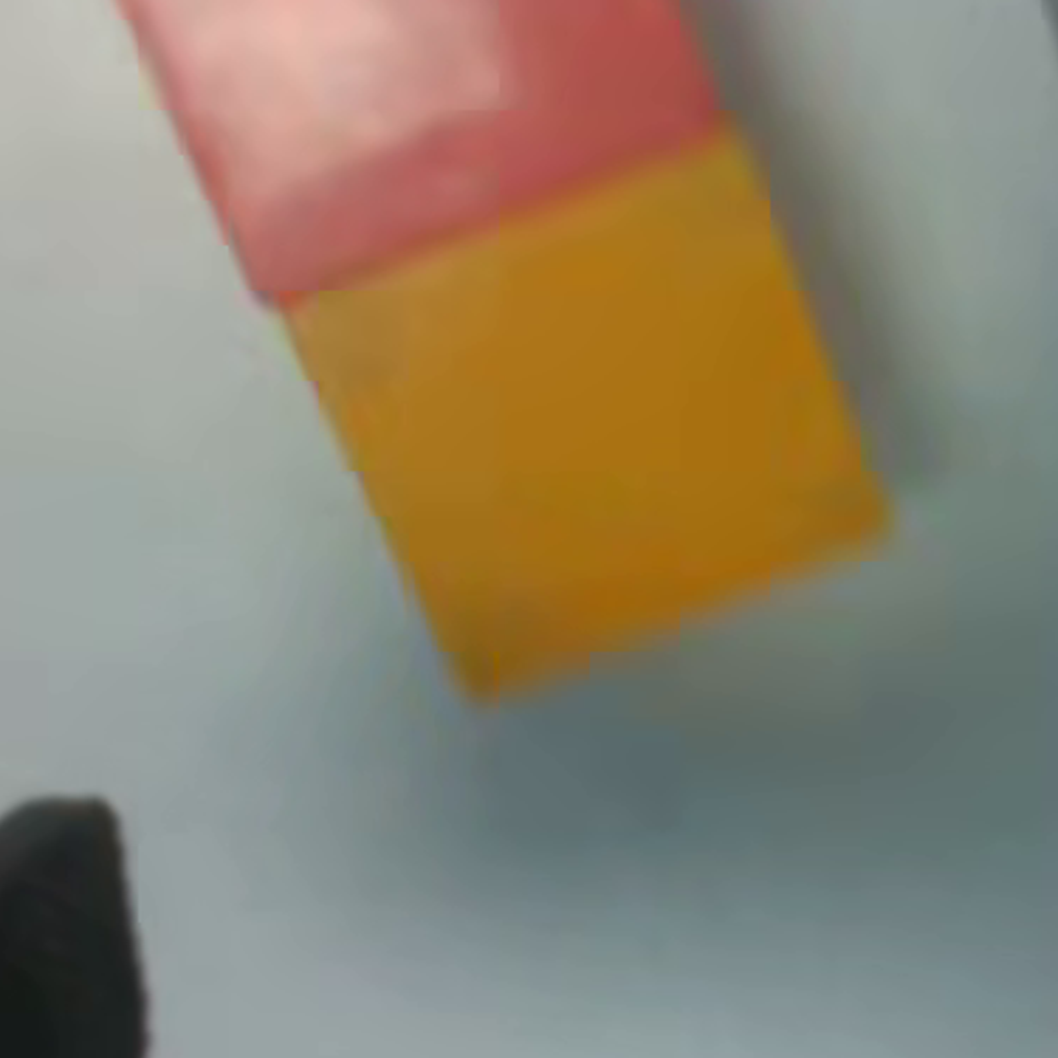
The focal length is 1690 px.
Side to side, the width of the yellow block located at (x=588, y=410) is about 3.7 cm.
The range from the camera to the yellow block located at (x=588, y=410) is 13.3 cm.
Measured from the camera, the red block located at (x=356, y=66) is 12.5 cm away.
